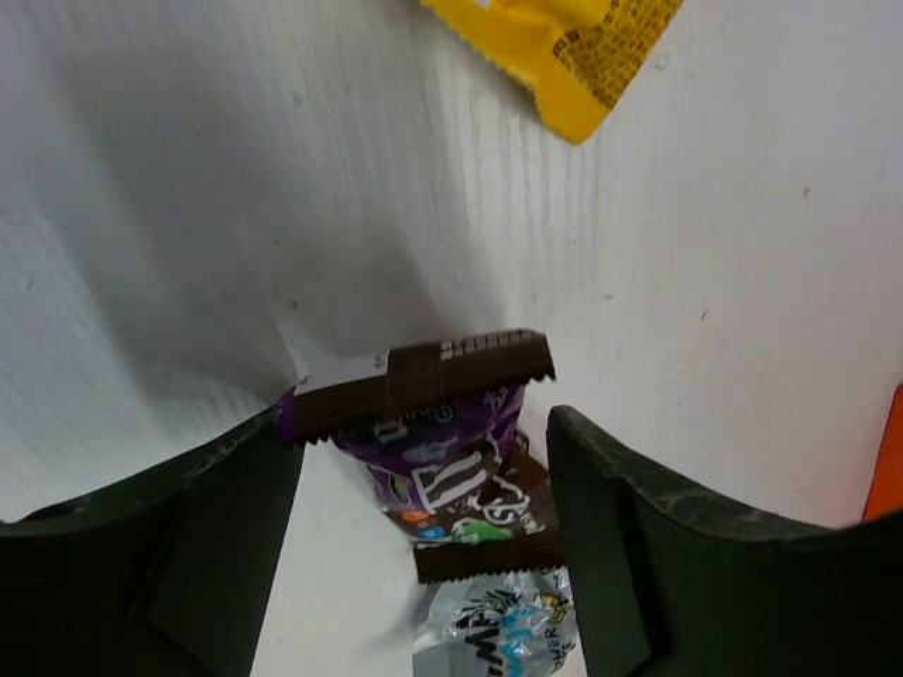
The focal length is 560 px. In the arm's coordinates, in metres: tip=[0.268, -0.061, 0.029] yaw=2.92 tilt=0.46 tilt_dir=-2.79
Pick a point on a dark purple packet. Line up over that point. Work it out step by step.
Dark purple packet: pixel (452, 466)
Going straight down, the gripper lands at: (420, 406)
Error right in the image ≈ 0.000 m
Error up in the image ≈ 0.002 m
Image right, in the arm's axes = (cos(yaw), sin(yaw)) = (cos(2.92), sin(2.92)) = (-0.976, 0.220)
Image up, in the arm's axes = (-sin(yaw), cos(yaw)) = (-0.220, -0.976)
Move = error right · image right + error up · image up = 0.000 · (-0.976, 0.220) + 0.002 · (-0.220, -0.976) = (0.000, -0.002) m
Goal = tip + move = (0.268, -0.061) + (0.000, -0.002) = (0.268, -0.063) m
Length of the move = √(0.000² + (-0.002)²) = 0.002 m
Already lined up (within 0.02 m)? 0.002 < 0.02, so yes
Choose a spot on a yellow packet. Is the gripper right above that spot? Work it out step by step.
Yellow packet: pixel (565, 43)
Going straight down, the gripper lands at: (420, 406)
Error right in the image ≈ 0.031 m
Error up in the image ≈ 0.086 m
Image right, in the arm's axes = (cos(yaw), sin(yaw)) = (cos(2.92), sin(2.92)) = (-0.976, 0.220)
Image up, in the arm's axes = (-sin(yaw), cos(yaw)) = (-0.220, -0.976)
Move = error right · image right + error up · image up = 0.031 · (-0.976, 0.220) + 0.086 · (-0.220, -0.976) = (-0.049, -0.077) m
Goal = tip + move = (0.268, -0.061) + (-0.049, -0.077) = (0.219, -0.138) m
Length of the move = √((-0.049)² + (-0.077)²) = 0.091 m
Lined up (within 0.02 m)? 0.091 ≥ 0.02, so no
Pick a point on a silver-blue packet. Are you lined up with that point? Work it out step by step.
Silver-blue packet: pixel (501, 628)
Going straight down, the gripper lands at: (420, 406)
Error right in the image ≈ 0.031 m
Error up in the image ≈ -0.132 m
Image right, in the arm's axes = (cos(yaw), sin(yaw)) = (cos(2.92), sin(2.92)) = (-0.976, 0.220)
Image up, in the arm's axes = (-sin(yaw), cos(yaw)) = (-0.220, -0.976)
Move = error right · image right + error up · image up = 0.031 · (-0.976, 0.220) + (-0.132) · (-0.220, -0.976) = (-0.001, 0.136) m
Goal = tip + move = (0.268, -0.061) + (-0.001, 0.136) = (0.267, 0.075) m
Length of the move = √((-0.001)² + 0.136²) = 0.136 m
Lined up (within 0.02 m)? 0.136 ≥ 0.02, so no
